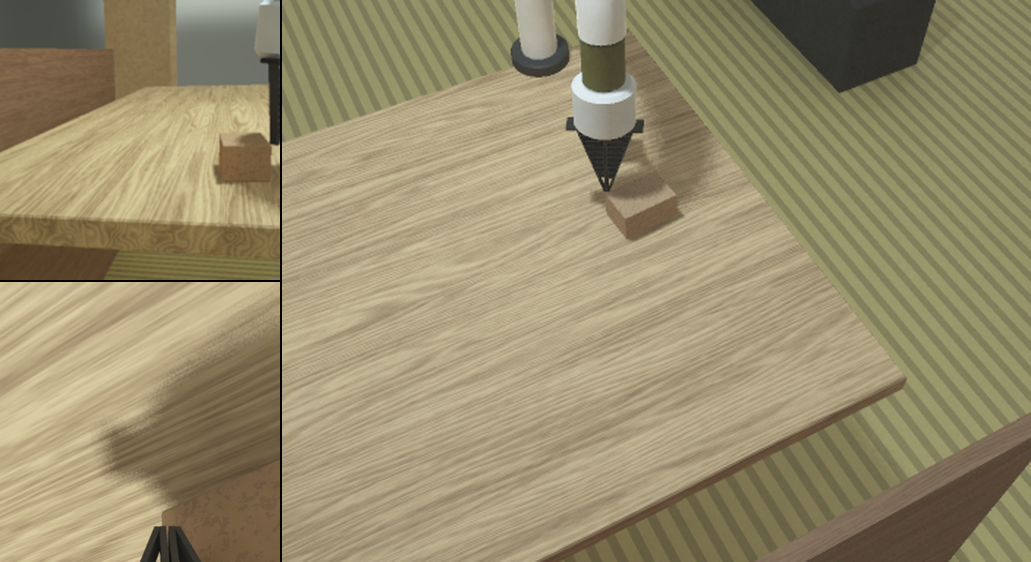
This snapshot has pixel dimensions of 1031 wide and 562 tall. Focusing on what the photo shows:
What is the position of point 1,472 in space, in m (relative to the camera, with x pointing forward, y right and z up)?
(0.126, -0.055, -0.020)

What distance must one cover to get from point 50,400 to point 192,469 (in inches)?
2.31

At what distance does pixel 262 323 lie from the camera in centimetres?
9.3

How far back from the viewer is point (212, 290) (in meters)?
0.088

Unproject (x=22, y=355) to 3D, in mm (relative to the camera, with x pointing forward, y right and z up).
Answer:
(100, -37, 21)

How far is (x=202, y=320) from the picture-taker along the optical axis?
0.093 meters

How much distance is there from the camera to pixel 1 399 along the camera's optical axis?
0.108 metres

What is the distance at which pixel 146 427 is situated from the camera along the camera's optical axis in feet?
0.370

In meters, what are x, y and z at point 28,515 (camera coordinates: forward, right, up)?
(0.138, -0.049, -0.041)

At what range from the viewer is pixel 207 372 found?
0.332ft

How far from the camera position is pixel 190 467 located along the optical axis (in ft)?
0.399

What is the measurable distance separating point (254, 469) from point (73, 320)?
8.5cm

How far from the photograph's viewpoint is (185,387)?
104 millimetres

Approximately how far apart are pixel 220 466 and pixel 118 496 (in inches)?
1.70

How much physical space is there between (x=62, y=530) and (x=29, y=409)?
0.204ft

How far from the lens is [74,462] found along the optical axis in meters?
0.122

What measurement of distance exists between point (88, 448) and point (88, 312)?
0.049 metres
